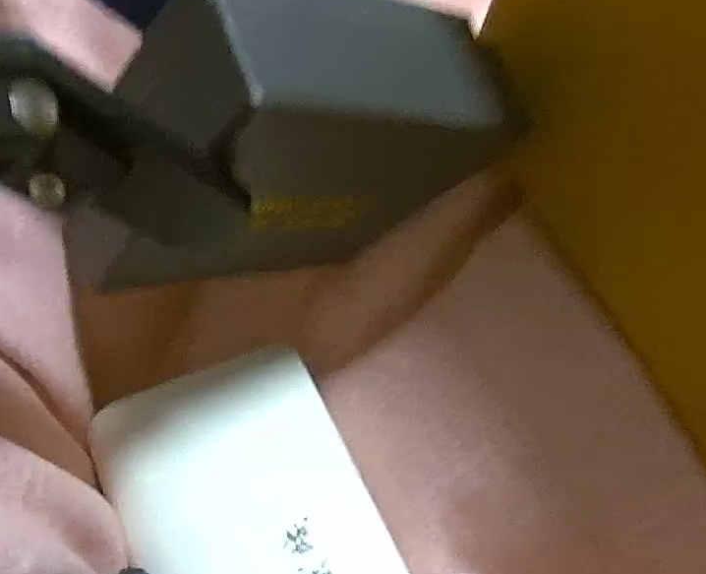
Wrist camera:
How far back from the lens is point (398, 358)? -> Relative to the camera, point (398, 358) sits at a depth of 17.0 cm.
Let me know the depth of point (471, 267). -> From where the picture was taken, point (471, 267) is about 17.8 cm away.
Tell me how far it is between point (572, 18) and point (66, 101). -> Going straight from point (572, 18) to point (66, 101) covers 9.9 cm.
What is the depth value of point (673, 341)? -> The depth of point (673, 341) is 14.1 cm.
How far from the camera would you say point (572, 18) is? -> Along the camera's viewing axis, point (572, 18) is 13.6 cm out.
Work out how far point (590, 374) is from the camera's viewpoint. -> The estimated depth of point (590, 374) from the camera is 15.8 cm.
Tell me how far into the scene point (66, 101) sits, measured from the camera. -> Point (66, 101) has a depth from the camera of 8.2 cm.
